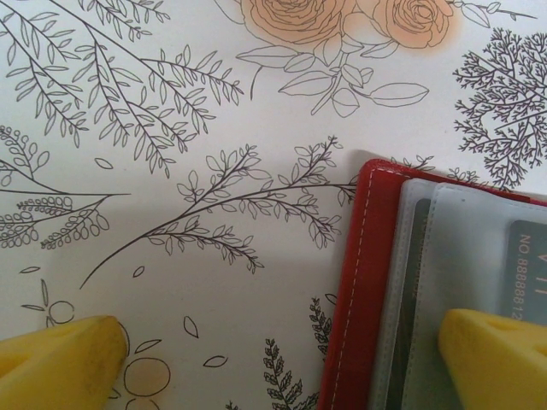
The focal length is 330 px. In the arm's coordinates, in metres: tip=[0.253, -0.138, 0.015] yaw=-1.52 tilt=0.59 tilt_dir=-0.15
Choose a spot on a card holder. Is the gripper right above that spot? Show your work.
Card holder: at (462, 271)
Where the gripper would land: (280, 323)
Offset right in the image ~ 0.052 m
Offset up in the image ~ 0.014 m
Image right, in the arm's axes = (cos(yaw), sin(yaw)) = (cos(-1.52), sin(-1.52)) = (0.051, -0.999)
Image up, in the arm's axes = (-sin(yaw), cos(yaw)) = (0.999, 0.051)
Move = offset right * image right + offset up * image up = 0.052 * (0.051, -0.999) + 0.014 * (0.999, 0.051) = (0.017, -0.051) m
Goal = tip + move = (0.253, -0.138) + (0.017, -0.051) = (0.270, -0.189) m
Distance to move = sqrt(0.017**2 + (-0.051)**2) = 0.054 m
Lined up (within 0.02 m)? 0.054 >= 0.02, so no
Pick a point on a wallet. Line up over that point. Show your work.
Wallet: at (367, 332)
Where the gripper would land: (280, 323)
Offset right in the image ~ 0.025 m
Offset up in the image ~ -0.002 m
Image right, in the arm's axes = (cos(yaw), sin(yaw)) = (cos(-1.52), sin(-1.52)) = (0.051, -0.999)
Image up, in the arm's axes = (-sin(yaw), cos(yaw)) = (0.999, 0.051)
Move = offset right * image right + offset up * image up = 0.025 * (0.051, -0.999) + (-0.002) * (0.999, 0.051) = (-0.001, -0.025) m
Goal = tip + move = (0.253, -0.138) + (-0.001, -0.025) = (0.252, -0.163) m
Distance to move = sqrt((-0.001)**2 + (-0.025)**2) = 0.025 m
Lined up to begin with (within 0.02 m)? 0.025 >= 0.02, so no
